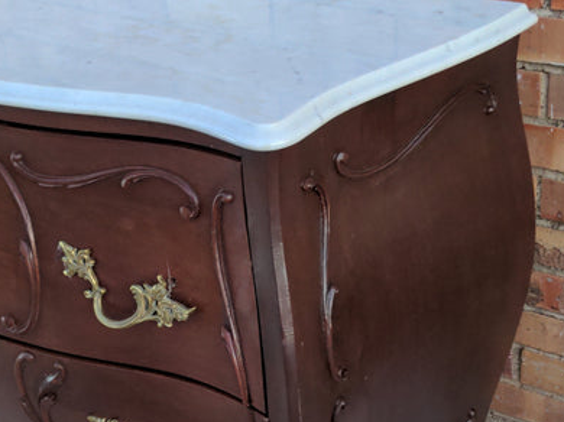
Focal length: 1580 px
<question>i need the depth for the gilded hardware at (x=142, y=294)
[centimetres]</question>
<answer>182.2 centimetres</answer>
